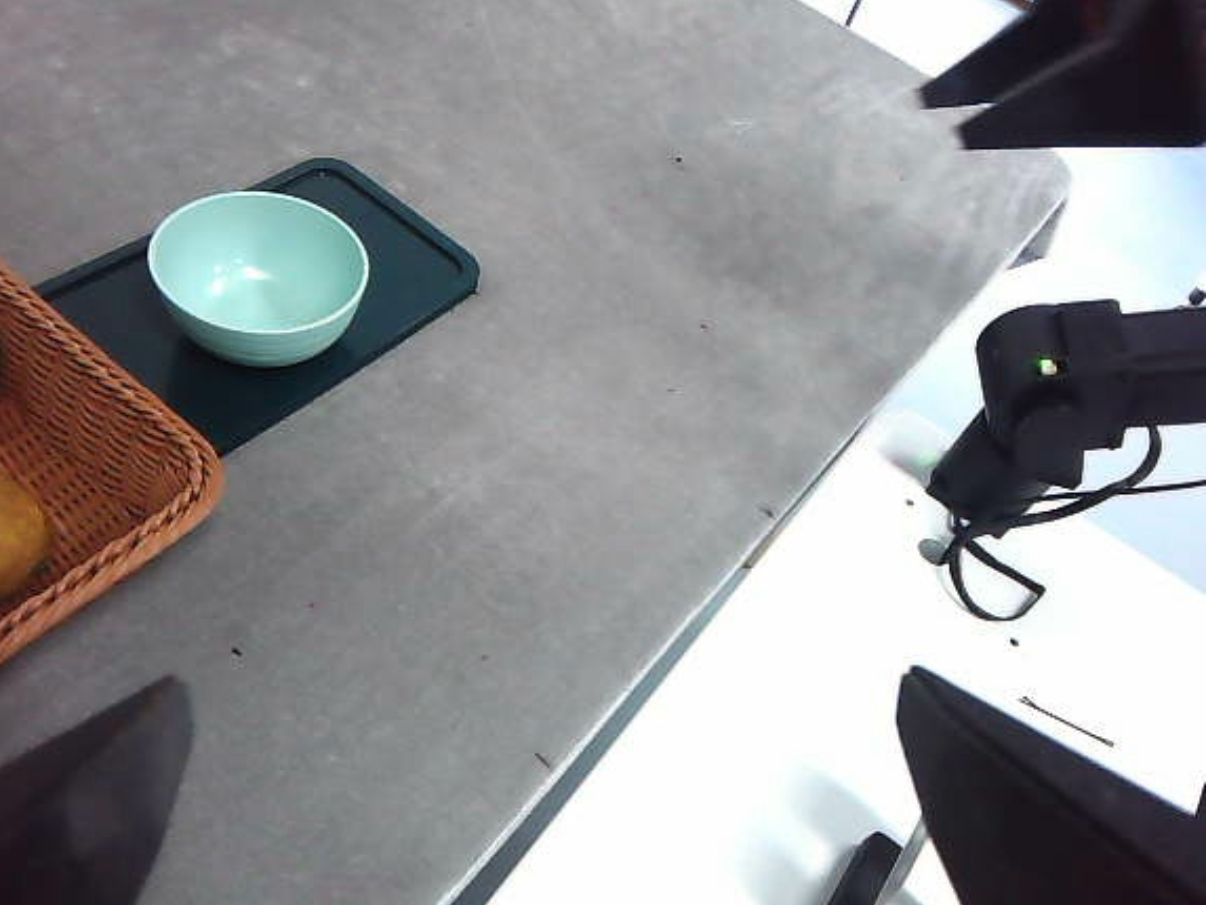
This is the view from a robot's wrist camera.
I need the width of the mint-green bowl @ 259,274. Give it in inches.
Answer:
around 4.7 in
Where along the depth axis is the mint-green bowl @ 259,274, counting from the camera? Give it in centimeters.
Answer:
around 60.8 cm
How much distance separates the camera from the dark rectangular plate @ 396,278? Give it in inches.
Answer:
around 25.5 in
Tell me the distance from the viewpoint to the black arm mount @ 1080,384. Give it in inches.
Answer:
around 20.0 in
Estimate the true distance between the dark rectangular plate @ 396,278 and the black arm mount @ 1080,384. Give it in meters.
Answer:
around 0.417 m
